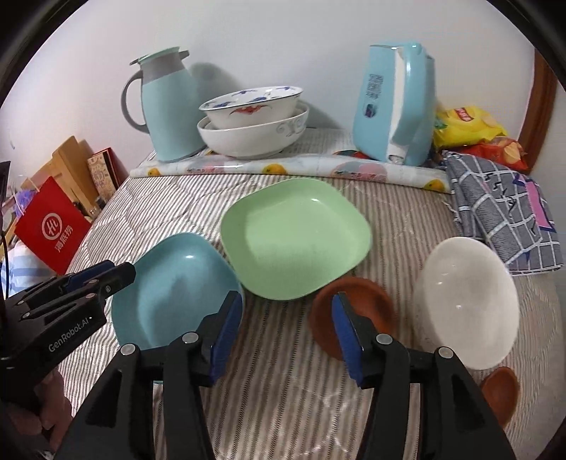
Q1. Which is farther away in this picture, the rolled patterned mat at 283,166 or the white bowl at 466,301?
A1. The rolled patterned mat.

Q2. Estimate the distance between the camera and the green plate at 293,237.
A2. 24.9 cm.

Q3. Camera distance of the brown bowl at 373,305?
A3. 17.3 cm.

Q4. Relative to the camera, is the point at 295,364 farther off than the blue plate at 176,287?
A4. No.

